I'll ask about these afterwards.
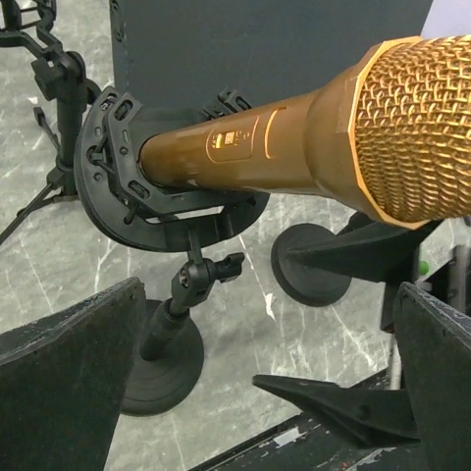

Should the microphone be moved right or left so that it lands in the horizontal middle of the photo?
Left.
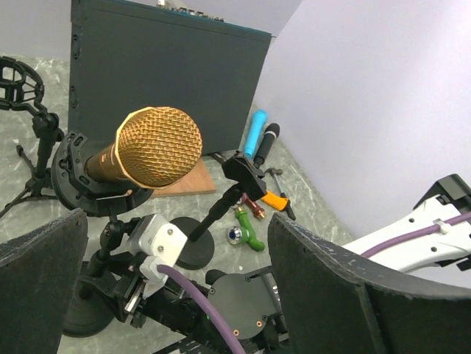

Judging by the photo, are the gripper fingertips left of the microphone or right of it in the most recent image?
Right.
